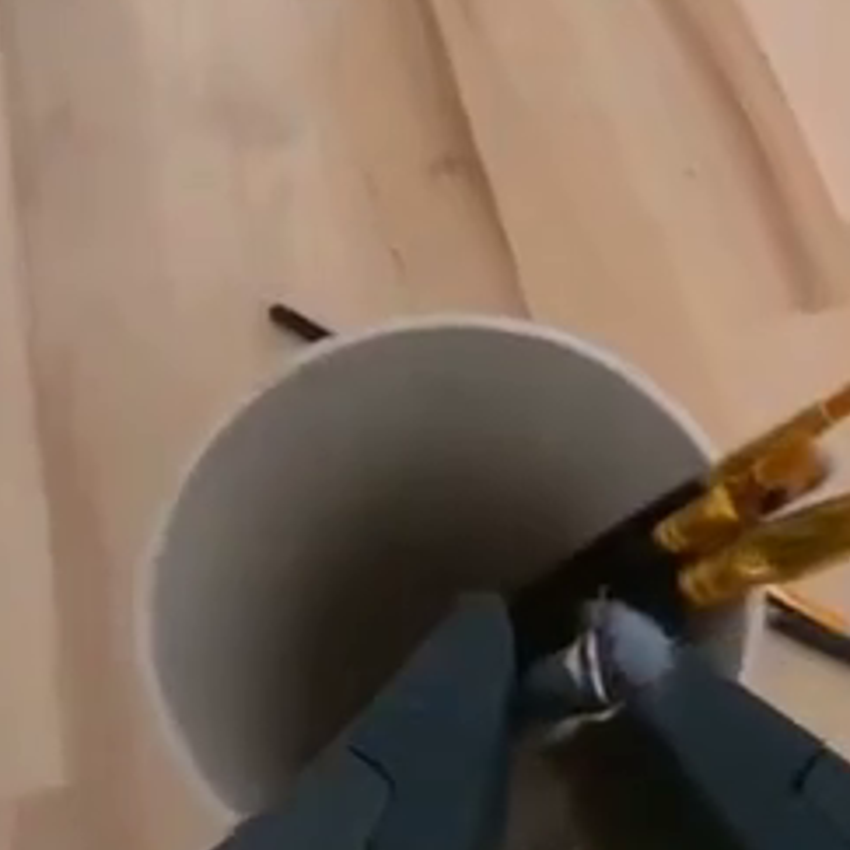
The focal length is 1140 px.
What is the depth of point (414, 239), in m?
0.323
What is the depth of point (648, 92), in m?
0.339
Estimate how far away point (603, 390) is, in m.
0.168
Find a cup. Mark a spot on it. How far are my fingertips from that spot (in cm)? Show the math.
Where the fingertips would meet: pixel (558, 713), depth ≈ 10.9 cm
Cup: pixel (452, 442), depth ≈ 18.8 cm
Ahead = object depth - fingertip depth = 18.8 - 10.9 = 7.9 cm
Right of the fingertips ≈ -1.0 cm
Down from the fingertips ≈ -3.1 cm
Straight-line distance = √(ahead² + right² + down²) = √(7.9² + (-1.0)² + (-3.1)²) = 8.5 cm
